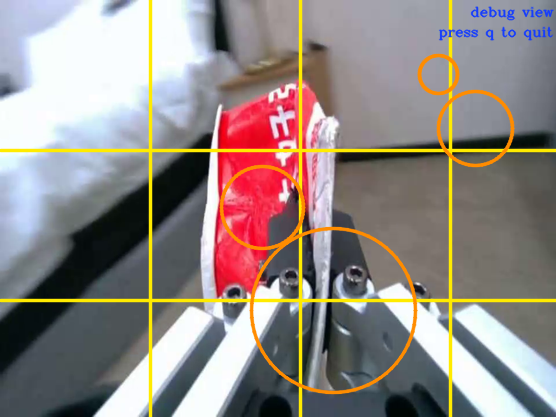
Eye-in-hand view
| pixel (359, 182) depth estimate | 126.9 centimetres. |
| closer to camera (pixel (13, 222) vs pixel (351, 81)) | Pixel (13, 222). |
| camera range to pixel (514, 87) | 106.5 centimetres. |
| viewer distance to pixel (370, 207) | 110.6 centimetres. |
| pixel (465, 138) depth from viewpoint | 119.3 centimetres. |
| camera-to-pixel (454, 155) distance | 121.8 centimetres. |
